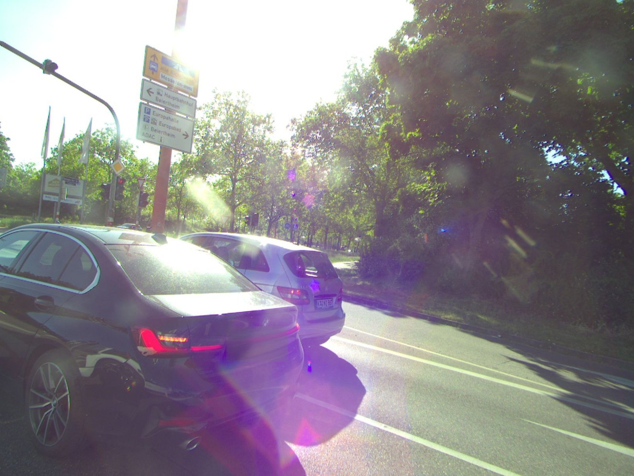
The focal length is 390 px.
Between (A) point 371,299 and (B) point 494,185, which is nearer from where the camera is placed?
(B) point 494,185

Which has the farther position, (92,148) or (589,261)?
(92,148)

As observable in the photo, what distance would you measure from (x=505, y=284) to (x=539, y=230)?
3.82m

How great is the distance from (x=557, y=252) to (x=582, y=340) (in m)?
5.11

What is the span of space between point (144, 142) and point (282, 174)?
20272mm

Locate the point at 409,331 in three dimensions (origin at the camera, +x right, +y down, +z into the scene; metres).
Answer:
(2.12, 2.08, 9.08)

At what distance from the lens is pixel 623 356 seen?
867 centimetres

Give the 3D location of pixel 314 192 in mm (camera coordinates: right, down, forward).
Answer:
(-248, -3311, 29622)

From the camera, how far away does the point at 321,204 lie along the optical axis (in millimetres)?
30856

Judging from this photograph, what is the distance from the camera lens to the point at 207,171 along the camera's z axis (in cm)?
3749

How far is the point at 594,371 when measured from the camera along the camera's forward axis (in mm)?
7650

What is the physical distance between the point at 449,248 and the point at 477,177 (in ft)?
20.1

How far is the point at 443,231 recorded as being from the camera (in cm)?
1766

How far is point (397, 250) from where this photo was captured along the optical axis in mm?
16898

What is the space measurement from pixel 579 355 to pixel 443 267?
7018 millimetres

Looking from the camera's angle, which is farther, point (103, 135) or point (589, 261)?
point (103, 135)

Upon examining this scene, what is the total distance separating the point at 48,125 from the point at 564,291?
124 feet

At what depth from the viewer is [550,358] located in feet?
27.5

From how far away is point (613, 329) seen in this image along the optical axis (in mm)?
10814

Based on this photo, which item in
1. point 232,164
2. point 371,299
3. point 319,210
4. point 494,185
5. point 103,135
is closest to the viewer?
point 494,185

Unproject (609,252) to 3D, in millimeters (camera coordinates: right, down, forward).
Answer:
(9296, 442, 12990)

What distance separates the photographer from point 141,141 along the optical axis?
1235 centimetres

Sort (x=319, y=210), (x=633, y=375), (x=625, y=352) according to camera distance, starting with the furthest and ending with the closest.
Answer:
1. (x=319, y=210)
2. (x=625, y=352)
3. (x=633, y=375)
